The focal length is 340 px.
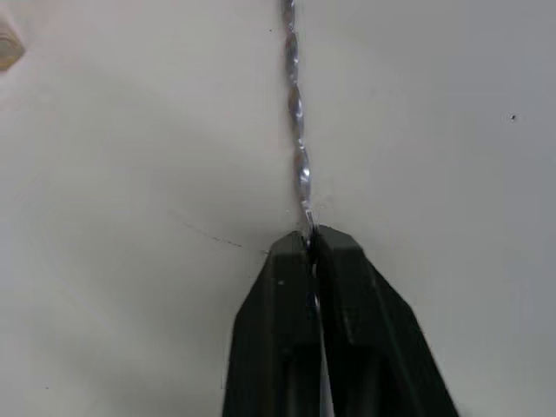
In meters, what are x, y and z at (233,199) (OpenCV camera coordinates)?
(-0.014, -0.002, 0.106)

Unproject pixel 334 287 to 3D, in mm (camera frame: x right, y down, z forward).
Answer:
(12, 17, 70)

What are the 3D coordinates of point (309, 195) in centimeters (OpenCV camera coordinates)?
(1.0, -0.3, 10.3)

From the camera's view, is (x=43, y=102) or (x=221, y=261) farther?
(x=43, y=102)

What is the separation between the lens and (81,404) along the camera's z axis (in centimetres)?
9.6

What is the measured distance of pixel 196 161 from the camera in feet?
0.36

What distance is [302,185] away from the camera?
104 mm

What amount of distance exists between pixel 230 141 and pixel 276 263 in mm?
51

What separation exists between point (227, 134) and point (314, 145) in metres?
0.03

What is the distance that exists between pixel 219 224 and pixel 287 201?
0.02 m

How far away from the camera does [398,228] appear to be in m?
0.10

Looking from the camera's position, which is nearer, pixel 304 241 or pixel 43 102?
pixel 304 241

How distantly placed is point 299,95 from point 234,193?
0.04 m

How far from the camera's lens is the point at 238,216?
0.10m

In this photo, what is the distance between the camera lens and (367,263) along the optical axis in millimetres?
75

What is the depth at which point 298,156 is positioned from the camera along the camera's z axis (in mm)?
106

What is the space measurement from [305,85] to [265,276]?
0.07 metres

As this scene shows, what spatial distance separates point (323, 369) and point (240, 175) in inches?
2.35

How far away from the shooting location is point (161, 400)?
0.09 m

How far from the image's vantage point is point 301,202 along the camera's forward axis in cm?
10.3

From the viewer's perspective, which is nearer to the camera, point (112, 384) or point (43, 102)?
point (112, 384)
